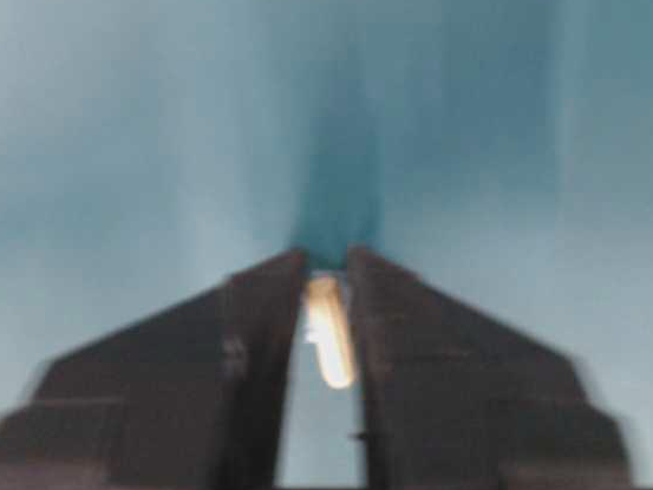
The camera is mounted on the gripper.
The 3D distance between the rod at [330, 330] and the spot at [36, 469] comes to 0.10 m.
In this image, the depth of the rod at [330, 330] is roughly 0.18 m.
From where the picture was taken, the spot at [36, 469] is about 0.08 m away.
